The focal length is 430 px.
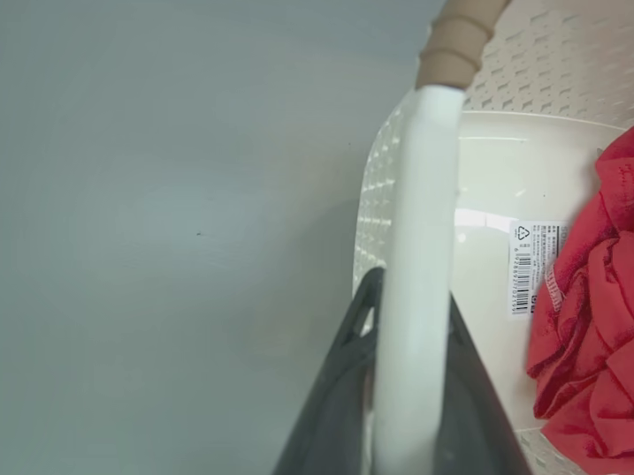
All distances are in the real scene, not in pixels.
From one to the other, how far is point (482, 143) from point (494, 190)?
24 mm

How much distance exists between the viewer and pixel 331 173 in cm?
41.1

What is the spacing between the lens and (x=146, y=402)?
0.390 m

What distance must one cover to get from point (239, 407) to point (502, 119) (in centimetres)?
32.9

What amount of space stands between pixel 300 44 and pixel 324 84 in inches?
1.59

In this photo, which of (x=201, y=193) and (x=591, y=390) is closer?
(x=591, y=390)

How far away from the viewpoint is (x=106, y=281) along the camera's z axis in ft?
1.269

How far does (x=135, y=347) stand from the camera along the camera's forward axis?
390 mm

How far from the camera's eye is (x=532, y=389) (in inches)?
8.15

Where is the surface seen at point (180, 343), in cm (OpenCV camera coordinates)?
(-11.5, 9.3, 39.4)

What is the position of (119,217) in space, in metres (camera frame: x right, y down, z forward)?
(-0.159, -0.015, 0.390)

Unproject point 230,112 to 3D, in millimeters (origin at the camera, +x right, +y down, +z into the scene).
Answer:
(-72, -108, 402)

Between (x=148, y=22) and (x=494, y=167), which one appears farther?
(x=148, y=22)

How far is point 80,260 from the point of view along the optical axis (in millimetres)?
381

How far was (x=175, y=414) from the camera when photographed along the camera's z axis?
1.284 ft

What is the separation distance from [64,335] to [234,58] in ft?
0.875

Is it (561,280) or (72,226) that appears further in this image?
(72,226)

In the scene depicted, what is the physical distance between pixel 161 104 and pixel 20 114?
100 millimetres

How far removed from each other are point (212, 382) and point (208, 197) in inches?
6.40

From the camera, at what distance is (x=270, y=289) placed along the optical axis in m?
0.403

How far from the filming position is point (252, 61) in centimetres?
40.5
